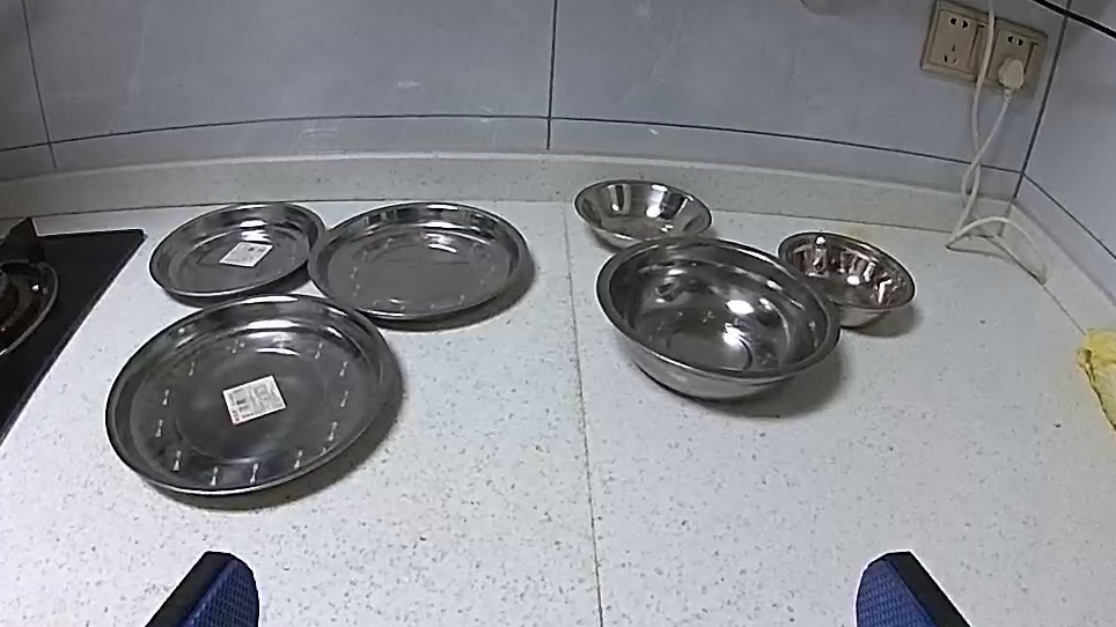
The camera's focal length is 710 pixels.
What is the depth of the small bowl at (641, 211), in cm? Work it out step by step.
True size ≈ 12.3 cm
Edge pixels: (581, 216), (708, 207)
Size in pixels = sqrt((708 - 581)^2 + (216 - 207)^2) = 127 px
Distance from the camera = focal length * true size / size in pixels = 710 * 12.3 / 127 = 68.8 cm
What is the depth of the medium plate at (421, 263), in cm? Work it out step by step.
True size ≈ 19.2 cm
Edge pixels: (309, 263), (529, 263)
Size in pixels = 529 - 309 = 220 px
Distance from the camera = focal length * true size / size in pixels = 710 * 19.2 / 220 = 62.0 cm
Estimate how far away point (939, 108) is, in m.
0.680
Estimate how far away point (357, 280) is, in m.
0.597
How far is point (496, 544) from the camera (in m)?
0.392
